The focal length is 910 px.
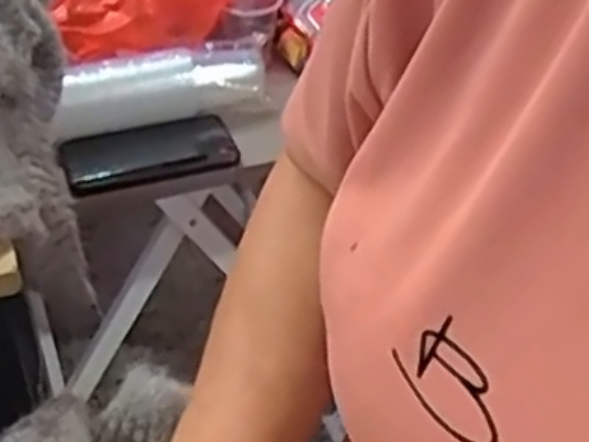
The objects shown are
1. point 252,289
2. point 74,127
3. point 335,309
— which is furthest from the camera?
point 74,127

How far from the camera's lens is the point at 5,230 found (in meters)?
0.47

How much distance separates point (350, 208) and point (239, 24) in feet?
2.18

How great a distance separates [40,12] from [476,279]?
0.41 meters

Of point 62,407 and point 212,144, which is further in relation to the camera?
point 212,144

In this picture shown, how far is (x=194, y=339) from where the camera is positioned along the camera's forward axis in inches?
55.06

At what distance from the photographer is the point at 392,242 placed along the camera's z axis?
27.2 cm

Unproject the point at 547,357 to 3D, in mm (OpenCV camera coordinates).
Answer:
(59, 32, 225)

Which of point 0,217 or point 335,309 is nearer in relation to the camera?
point 335,309

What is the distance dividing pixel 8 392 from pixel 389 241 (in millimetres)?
1059

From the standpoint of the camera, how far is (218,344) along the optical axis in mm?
393

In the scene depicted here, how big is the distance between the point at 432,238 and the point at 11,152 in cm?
34.1

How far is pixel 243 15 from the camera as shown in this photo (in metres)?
0.93

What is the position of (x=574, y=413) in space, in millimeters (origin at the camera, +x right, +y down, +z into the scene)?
(64, 44, 220)

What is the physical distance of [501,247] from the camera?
0.23 meters

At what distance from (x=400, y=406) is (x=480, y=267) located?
0.05 meters

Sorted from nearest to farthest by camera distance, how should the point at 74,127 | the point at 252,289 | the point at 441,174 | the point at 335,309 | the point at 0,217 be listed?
the point at 441,174 < the point at 335,309 < the point at 252,289 < the point at 0,217 < the point at 74,127

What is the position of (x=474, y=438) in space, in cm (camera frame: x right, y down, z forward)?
(4.5, 5.5, 24.0)

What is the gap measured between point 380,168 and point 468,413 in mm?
85

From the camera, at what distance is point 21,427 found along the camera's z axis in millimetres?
462

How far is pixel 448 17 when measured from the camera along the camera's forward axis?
257 mm

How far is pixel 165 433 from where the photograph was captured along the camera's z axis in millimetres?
488
